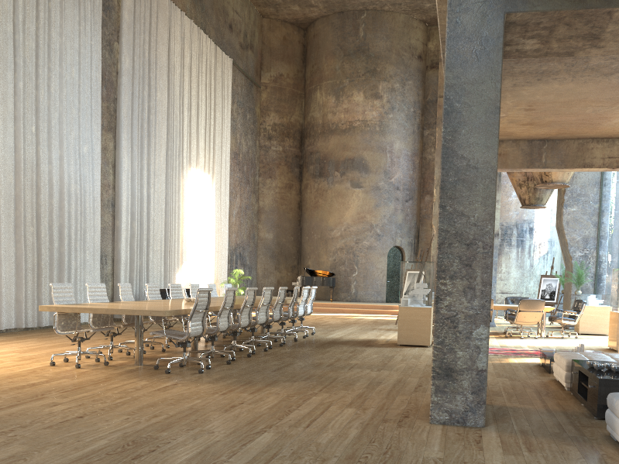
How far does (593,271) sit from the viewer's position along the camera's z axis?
18.5m

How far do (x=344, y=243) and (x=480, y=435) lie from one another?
2215cm

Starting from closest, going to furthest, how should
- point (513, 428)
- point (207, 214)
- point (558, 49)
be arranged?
1. point (513, 428)
2. point (558, 49)
3. point (207, 214)

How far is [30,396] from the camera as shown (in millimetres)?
6172

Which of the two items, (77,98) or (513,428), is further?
(77,98)

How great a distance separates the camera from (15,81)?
13127mm

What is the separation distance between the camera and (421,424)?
5.41m

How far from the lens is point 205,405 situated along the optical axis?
5974 mm

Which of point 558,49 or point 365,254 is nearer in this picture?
point 558,49

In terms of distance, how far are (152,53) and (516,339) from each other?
38.4ft

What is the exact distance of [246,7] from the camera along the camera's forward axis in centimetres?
2686

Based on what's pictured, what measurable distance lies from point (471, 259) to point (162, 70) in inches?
606

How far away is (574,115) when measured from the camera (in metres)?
11.0

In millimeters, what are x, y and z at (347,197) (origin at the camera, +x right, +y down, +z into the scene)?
(1496, -1337, 27270)

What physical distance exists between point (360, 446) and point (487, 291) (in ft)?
5.54

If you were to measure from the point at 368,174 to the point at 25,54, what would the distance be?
51.8 feet

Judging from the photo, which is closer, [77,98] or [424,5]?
[77,98]

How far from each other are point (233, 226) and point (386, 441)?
20.9 m

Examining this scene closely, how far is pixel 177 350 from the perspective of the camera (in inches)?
412

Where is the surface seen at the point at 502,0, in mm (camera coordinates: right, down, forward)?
(1496, -1772, 5580)

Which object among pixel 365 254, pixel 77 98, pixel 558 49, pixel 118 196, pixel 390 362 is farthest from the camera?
pixel 365 254

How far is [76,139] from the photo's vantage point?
15.0m

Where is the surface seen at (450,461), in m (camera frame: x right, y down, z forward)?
(0.92, 1.48, 4.26)
